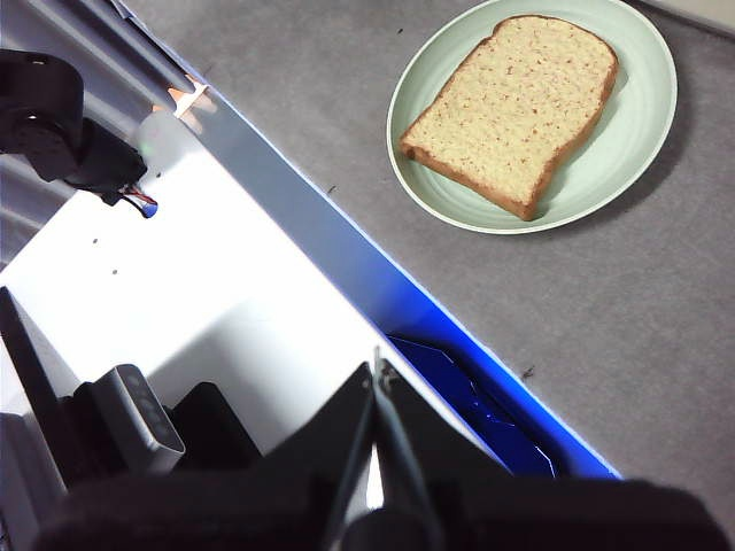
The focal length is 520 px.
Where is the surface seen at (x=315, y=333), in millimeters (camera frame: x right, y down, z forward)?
(-47, 46, 398)

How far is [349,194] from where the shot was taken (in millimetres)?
430

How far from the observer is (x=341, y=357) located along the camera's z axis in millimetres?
385

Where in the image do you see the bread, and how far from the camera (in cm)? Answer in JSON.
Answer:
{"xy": [513, 109], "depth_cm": 37.1}

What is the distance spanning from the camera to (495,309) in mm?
355

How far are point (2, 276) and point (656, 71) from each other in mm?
637

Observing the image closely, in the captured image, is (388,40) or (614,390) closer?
(614,390)

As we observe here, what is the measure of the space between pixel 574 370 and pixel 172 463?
0.826ft

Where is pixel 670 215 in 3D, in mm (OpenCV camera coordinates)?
(186, -37, 330)

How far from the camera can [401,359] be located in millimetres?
366

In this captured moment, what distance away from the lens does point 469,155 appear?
0.37m

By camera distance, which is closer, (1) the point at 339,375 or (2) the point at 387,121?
(1) the point at 339,375

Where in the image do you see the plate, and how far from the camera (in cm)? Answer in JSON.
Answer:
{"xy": [643, 115], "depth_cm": 35.3}

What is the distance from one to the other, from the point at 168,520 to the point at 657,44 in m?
0.40

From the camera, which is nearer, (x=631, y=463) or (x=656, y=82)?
(x=631, y=463)

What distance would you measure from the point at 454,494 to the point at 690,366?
0.974 ft

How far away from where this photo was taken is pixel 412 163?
40.8 cm

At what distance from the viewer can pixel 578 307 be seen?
0.34m

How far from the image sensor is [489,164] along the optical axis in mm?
363
